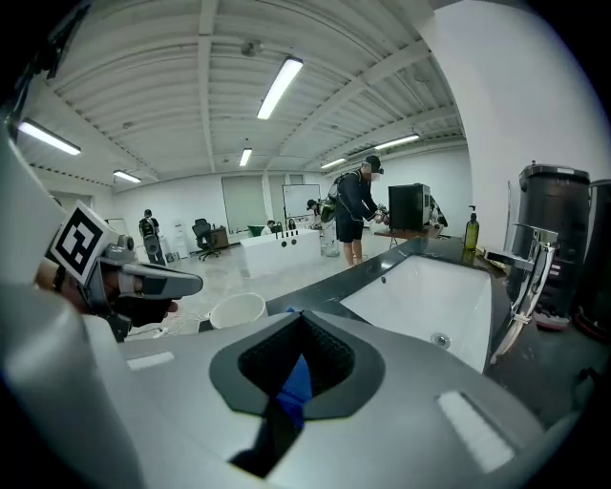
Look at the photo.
The spot at x=234, y=159 sits 370 cm from the camera.
Looking through the camera, the spot at x=359, y=278 is about 38 cm away.
In this image, the depth of the spot at x=431, y=274 is roughly 35 cm.
